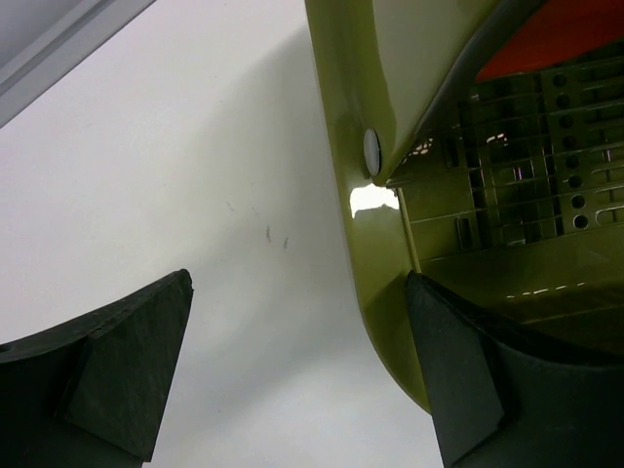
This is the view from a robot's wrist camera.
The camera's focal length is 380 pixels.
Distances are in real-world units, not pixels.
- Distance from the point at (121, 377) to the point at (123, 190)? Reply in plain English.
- The real-world distance between the point at (123, 190) and the point at (121, 377) is approximately 26.4 cm.
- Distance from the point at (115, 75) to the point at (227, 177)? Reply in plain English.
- The real-world distance between the point at (227, 177) and the point at (115, 75) is approximately 12.8 cm.
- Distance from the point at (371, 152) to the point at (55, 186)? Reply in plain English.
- The real-world distance between the point at (55, 186) and the point at (371, 152) is approximately 30.4 cm.
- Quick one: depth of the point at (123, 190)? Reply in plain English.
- Relative to the camera, the point at (123, 190) sits at a depth of 32.2 cm.
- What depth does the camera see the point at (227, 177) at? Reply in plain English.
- The point at (227, 177) appears at a camera distance of 31.8 cm.
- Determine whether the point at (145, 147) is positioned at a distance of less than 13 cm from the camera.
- no
